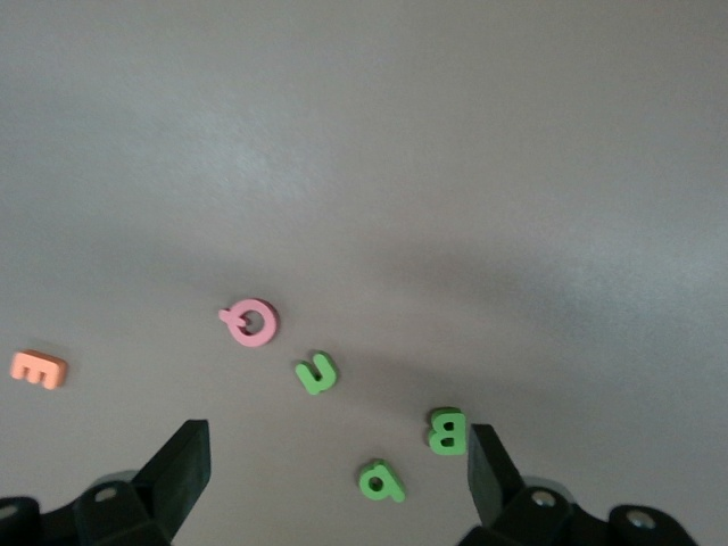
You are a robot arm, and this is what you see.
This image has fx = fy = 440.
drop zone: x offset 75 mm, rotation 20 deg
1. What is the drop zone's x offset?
75 mm
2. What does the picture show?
Several colourful letter shapes lie scattered on a plain grey surface, with two black gripper fingers at the bottom edge.
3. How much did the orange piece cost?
The photo can't tell that.
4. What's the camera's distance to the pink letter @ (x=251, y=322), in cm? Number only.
30.7
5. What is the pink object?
It is a letter shaped like a Q.
